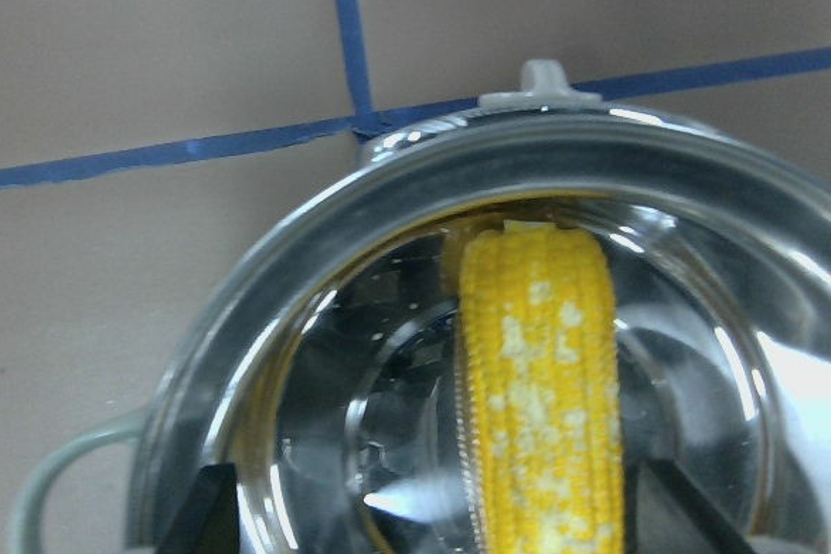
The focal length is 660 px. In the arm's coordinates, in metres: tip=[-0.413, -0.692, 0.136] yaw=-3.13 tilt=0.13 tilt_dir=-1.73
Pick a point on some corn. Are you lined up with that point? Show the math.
Corn: pixel (537, 295)
Spot straight below the gripper: (412, 398)
Error right in the picture ≈ 0.036 m
Error up in the picture ≈ 0.042 m
Picture right, in the arm's axes = (cos(yaw), sin(yaw)) = (cos(-3.13), sin(-3.13)) = (-1.000, -0.012)
Picture up, in the arm's axes = (-sin(yaw), cos(yaw)) = (0.012, -1.000)
Move = error right × picture right + error up × picture up = 0.036 × (-1.000, -0.012) + 0.042 × (0.012, -1.000) = (-0.035, -0.042) m
New position = tip + move = (-0.413, -0.692) + (-0.035, -0.042) = (-0.448, -0.734) m
Length of the move = √((-0.035)² + (-0.042)²) = 0.055 m
Lined up (within 0.02 m)? 0.055 ≥ 0.02, so no
